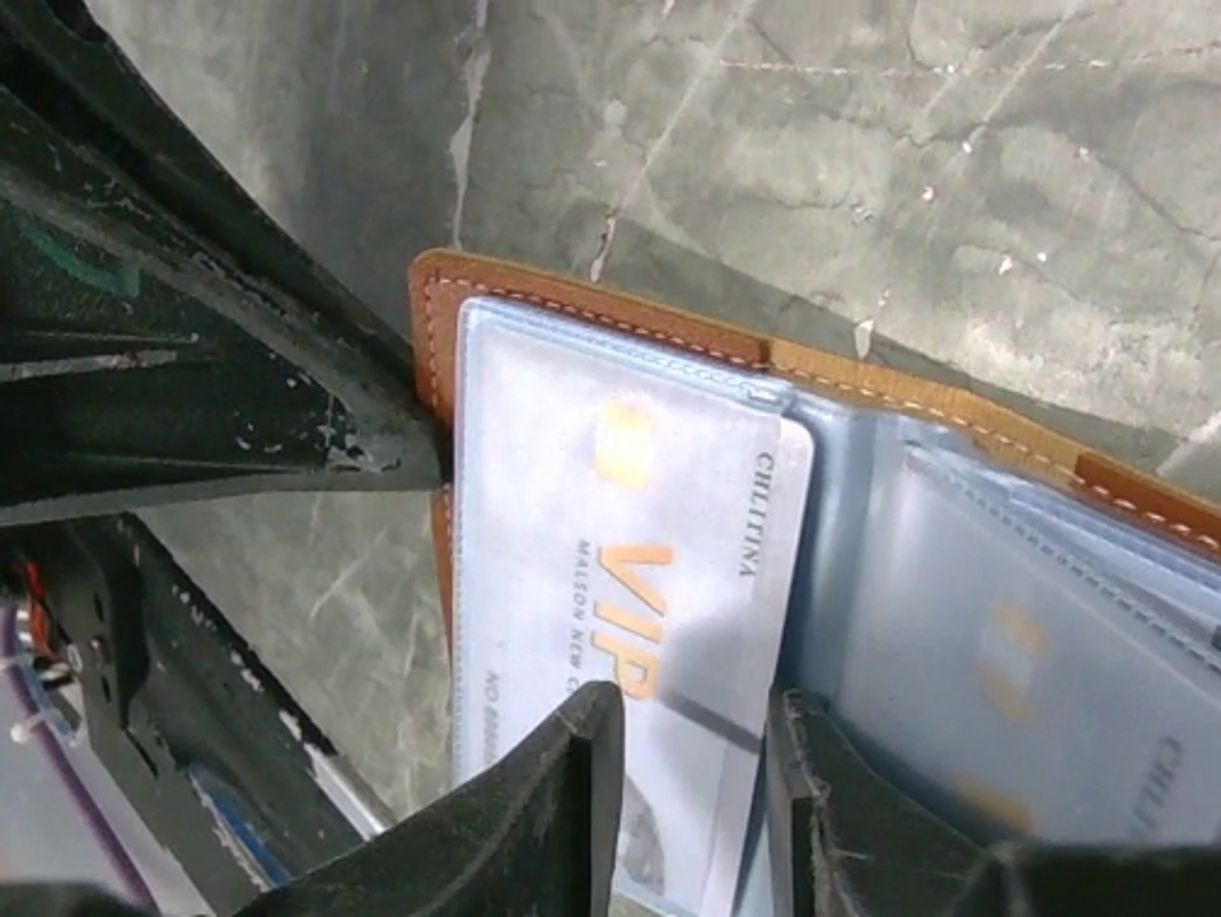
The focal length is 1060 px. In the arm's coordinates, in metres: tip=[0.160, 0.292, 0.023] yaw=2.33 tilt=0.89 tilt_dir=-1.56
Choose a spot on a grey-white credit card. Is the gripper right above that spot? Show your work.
Grey-white credit card: pixel (633, 456)
Spot straight below the gripper: (708, 704)
Error right in the image ≈ -0.009 m
Error up in the image ≈ 0.035 m
Image right, in the arm's axes = (cos(yaw), sin(yaw)) = (cos(2.33), sin(2.33)) = (-0.688, 0.725)
Image up, in the arm's axes = (-sin(yaw), cos(yaw)) = (-0.725, -0.688)
Move = error right · image right + error up · image up = -0.009 · (-0.688, 0.725) + 0.035 · (-0.725, -0.688) = (-0.019, -0.031) m
Target = tip + move = (0.160, 0.292) + (-0.019, -0.031) = (0.141, 0.261) m
Distance to move = √((-0.019)² + (-0.031)²) = 0.036 m
Lined up (within 0.02 m)? 0.036 ≥ 0.02, so no
